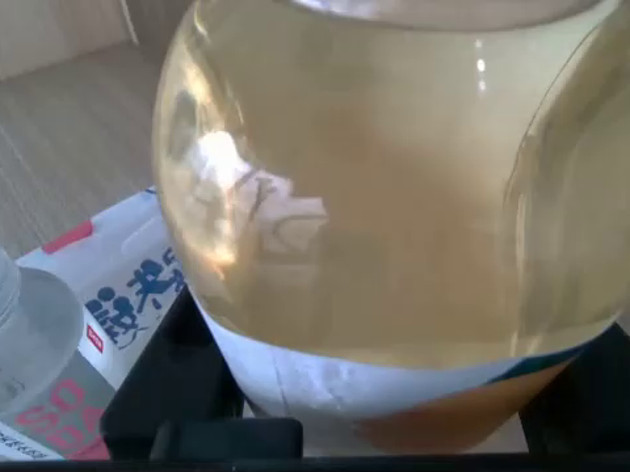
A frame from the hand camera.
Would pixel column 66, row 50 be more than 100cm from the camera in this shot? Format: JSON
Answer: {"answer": false}
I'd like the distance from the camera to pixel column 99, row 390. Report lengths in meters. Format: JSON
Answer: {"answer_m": 0.172}
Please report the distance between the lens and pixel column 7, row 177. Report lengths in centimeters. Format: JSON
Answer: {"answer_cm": 43.2}
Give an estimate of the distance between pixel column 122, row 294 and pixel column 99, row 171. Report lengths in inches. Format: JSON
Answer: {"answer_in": 10.3}
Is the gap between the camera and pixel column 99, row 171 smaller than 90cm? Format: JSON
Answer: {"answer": true}
